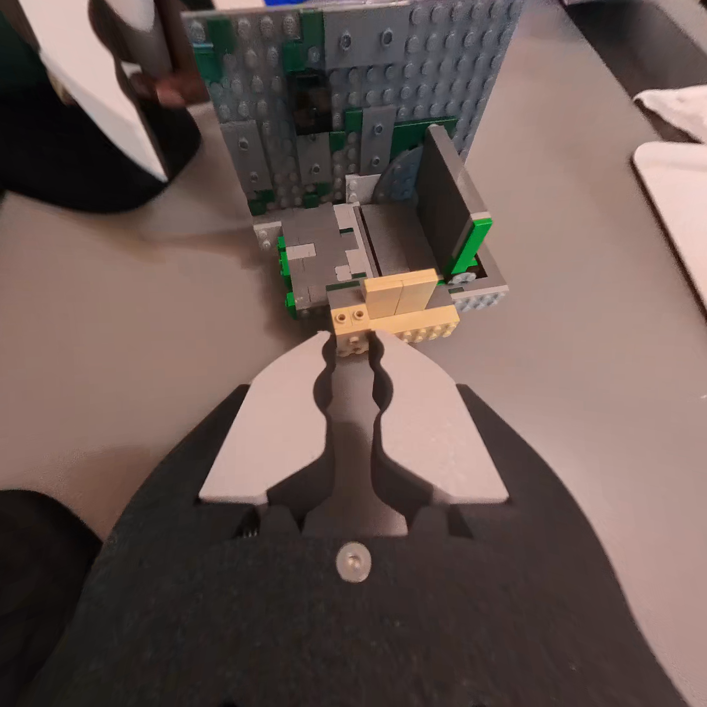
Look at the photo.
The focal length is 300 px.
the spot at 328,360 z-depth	11.3 cm.
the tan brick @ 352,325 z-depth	13.2 cm.
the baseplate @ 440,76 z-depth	13.1 cm.
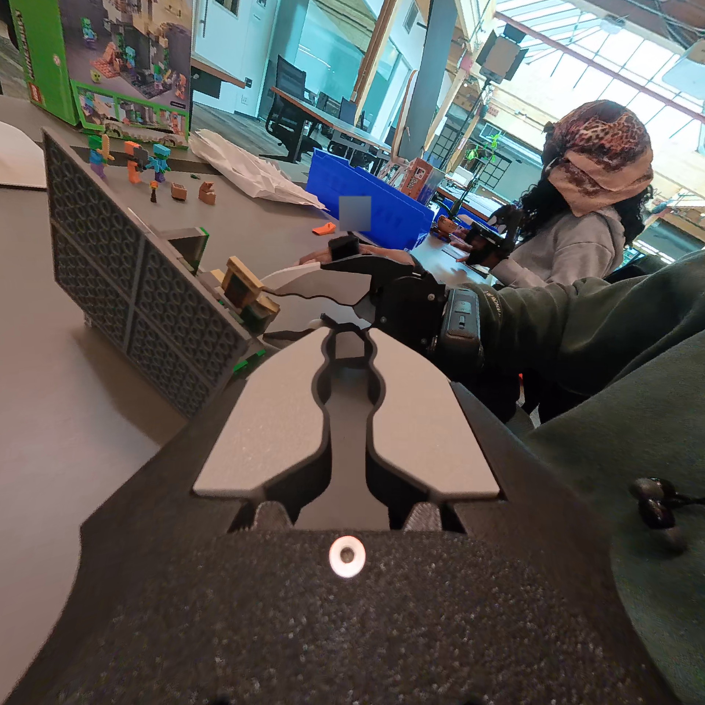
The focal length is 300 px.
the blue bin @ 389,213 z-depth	63.4 cm.
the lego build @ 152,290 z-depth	14.7 cm.
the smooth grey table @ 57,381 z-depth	17.2 cm.
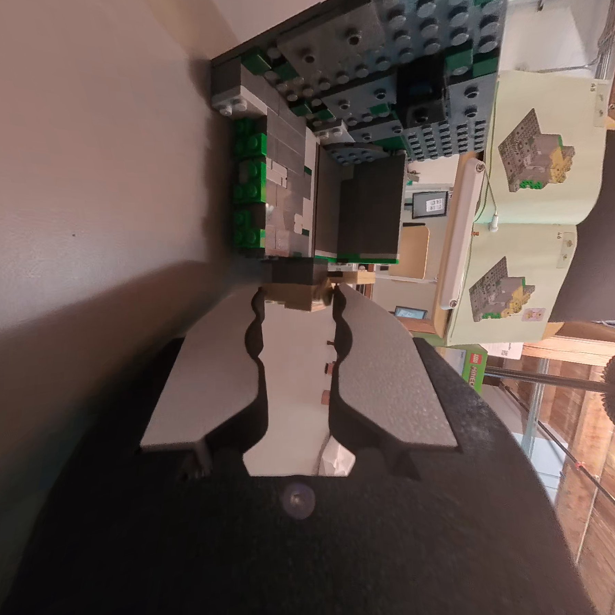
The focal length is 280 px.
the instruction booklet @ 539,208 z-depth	40.3 cm.
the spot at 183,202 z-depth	10.2 cm.
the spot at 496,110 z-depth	36.9 cm.
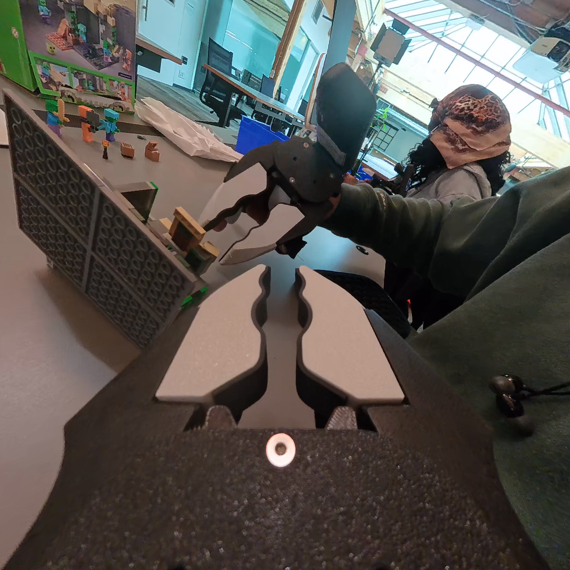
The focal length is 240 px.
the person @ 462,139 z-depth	81.8 cm.
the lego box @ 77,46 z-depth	40.6 cm.
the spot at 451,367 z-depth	24.0 cm.
